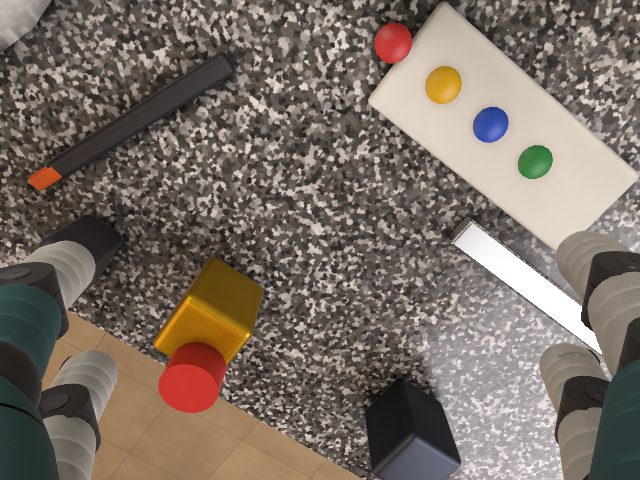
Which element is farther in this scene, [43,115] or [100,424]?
[100,424]

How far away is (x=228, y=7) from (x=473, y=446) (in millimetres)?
485

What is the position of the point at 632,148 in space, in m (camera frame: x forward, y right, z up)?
(0.365, 0.257, 0.075)

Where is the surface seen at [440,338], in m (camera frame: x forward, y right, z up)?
(0.432, 0.117, -0.096)

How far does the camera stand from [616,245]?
4.45 inches

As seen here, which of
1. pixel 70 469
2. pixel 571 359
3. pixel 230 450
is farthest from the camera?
pixel 230 450

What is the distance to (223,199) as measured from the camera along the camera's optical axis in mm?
385

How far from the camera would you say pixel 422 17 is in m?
0.333

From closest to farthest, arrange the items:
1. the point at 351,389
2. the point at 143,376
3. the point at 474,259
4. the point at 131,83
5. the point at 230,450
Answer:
the point at 131,83
the point at 474,259
the point at 351,389
the point at 143,376
the point at 230,450

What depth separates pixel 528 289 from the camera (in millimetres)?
397

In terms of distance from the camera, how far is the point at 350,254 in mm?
402

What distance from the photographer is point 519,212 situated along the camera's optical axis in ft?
1.239

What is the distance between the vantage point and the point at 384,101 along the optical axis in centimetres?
34.7

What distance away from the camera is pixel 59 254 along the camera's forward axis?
117mm

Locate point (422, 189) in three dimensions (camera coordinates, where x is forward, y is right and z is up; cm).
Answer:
(38.0, 8.8, 4.3)

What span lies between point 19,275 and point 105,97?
30.1 cm

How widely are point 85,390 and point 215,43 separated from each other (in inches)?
11.54

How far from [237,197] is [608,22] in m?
0.319

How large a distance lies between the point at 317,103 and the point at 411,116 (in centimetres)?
7.5

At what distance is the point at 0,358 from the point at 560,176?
393 mm

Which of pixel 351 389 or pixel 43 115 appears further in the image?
pixel 351 389

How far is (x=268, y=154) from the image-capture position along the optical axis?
371 millimetres

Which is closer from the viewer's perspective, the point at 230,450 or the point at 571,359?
the point at 571,359
